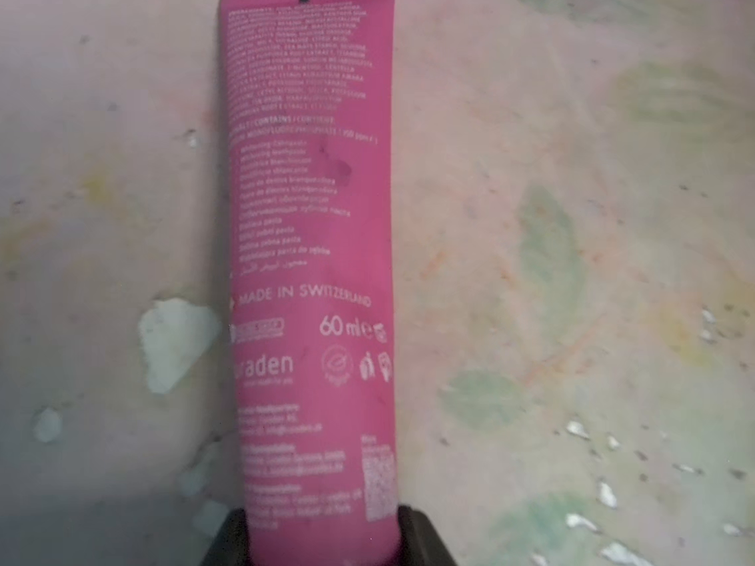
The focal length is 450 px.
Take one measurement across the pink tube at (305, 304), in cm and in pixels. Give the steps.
Actual span ~ 3.3 cm
Endpoints: (231, 305), (391, 303)
Apparent span = sqrt((391 - 231)**2 + (305 - 303)**2) = 160 px
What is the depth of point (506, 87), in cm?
12.3
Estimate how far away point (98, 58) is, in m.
0.112
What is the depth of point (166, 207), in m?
0.107
